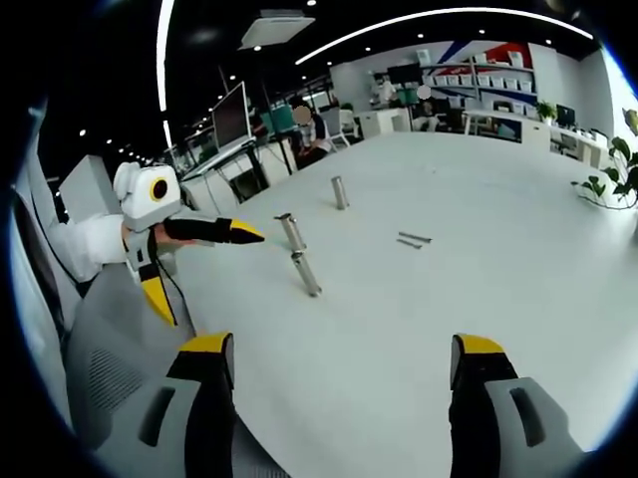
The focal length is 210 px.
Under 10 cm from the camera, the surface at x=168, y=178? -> No.
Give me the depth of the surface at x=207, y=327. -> 24.9 cm.
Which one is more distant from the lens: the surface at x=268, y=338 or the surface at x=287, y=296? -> The surface at x=287, y=296.
